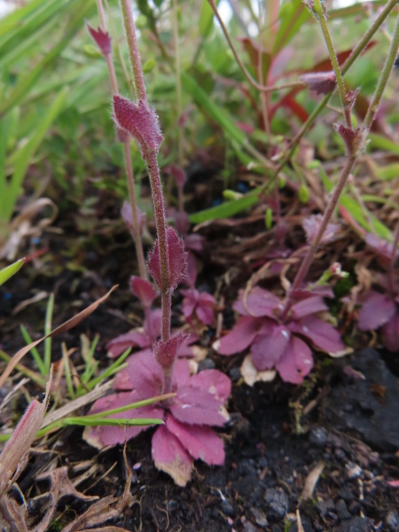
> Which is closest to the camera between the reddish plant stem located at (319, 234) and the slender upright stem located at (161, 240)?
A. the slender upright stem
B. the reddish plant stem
A
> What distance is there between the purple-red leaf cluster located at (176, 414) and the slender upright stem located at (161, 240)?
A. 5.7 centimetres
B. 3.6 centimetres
B
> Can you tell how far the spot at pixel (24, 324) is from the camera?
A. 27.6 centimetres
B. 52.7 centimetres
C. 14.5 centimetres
C
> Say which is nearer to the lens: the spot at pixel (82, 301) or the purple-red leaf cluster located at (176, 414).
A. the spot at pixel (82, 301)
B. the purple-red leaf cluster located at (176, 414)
B
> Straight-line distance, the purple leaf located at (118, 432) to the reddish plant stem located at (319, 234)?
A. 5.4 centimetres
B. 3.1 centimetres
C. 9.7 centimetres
A
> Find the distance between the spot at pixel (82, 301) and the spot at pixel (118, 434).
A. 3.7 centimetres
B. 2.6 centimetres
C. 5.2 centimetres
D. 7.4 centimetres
C
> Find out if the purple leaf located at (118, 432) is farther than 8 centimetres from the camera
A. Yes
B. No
A
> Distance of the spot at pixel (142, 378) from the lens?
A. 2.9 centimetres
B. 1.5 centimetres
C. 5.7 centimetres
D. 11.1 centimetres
D
